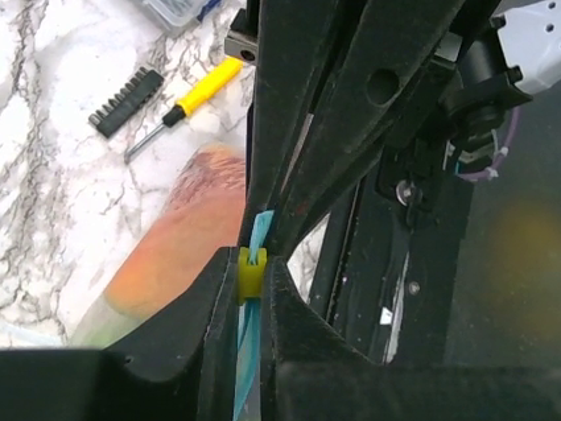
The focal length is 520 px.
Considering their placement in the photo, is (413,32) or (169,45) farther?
(169,45)

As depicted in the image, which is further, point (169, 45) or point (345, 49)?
point (169, 45)

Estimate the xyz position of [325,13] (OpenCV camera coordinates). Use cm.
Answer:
(1.1, -4.7, 12.4)

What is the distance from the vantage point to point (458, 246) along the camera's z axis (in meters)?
0.549

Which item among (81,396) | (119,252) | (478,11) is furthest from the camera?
(119,252)

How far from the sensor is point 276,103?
13.9 cm

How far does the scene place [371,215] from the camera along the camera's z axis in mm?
521

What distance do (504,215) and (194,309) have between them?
0.551 metres

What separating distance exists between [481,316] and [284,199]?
45.7 centimetres

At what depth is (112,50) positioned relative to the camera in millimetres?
466

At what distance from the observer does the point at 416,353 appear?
0.505 metres

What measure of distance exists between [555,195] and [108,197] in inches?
19.80

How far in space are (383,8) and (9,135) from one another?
38.8 centimetres

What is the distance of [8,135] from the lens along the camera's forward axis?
0.418 m

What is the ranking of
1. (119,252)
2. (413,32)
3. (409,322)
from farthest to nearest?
1. (409,322)
2. (119,252)
3. (413,32)

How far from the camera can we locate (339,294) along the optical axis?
19.41 inches

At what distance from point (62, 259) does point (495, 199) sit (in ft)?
1.483

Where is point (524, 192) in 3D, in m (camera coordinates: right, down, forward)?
(0.281, -0.021, 0.599)

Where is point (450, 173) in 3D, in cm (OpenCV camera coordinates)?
(18.5, -4.0, 56.6)

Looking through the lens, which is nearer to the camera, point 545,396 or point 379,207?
point 545,396

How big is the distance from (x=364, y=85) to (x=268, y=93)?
2.6 centimetres

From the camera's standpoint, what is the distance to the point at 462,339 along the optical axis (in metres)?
0.526

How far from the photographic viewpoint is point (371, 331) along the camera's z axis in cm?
49.5
